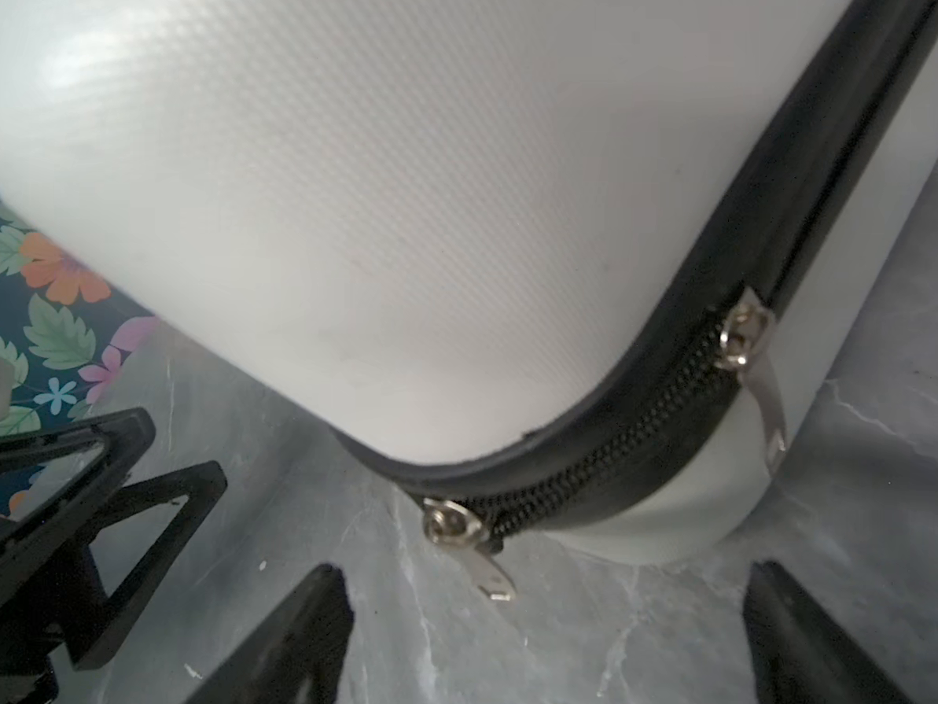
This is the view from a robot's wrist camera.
- fingertips → the metal zip slider @ [457, 529]: 0.020m
- sideways offset of the white suitcase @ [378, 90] from fingertips: 0.016m to the left
- gripper line to the white suitcase, vertical (wrist cam): 0.080m up
